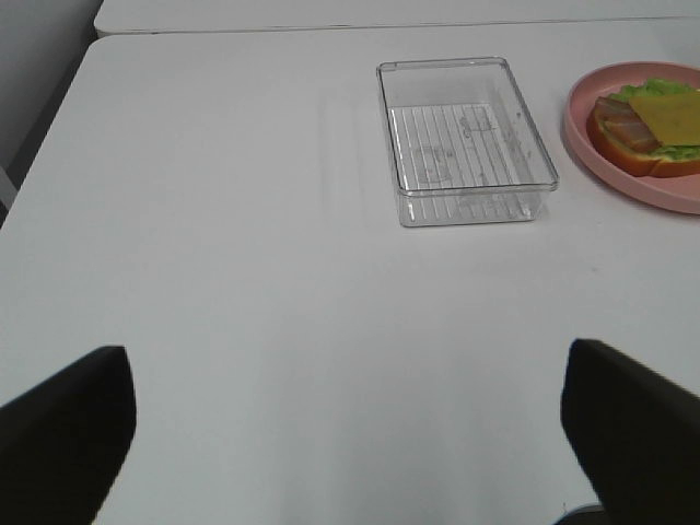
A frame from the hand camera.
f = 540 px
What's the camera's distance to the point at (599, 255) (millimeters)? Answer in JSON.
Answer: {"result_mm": 457}
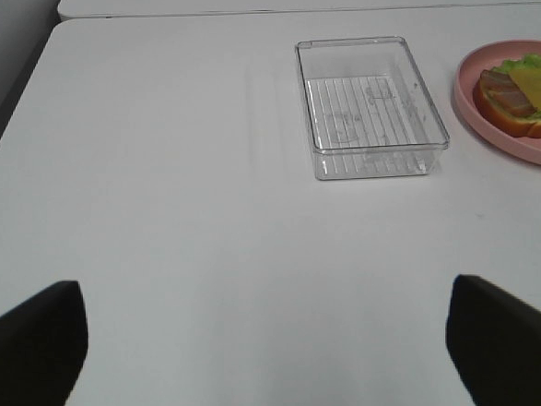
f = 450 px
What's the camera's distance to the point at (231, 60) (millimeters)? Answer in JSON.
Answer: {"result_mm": 613}
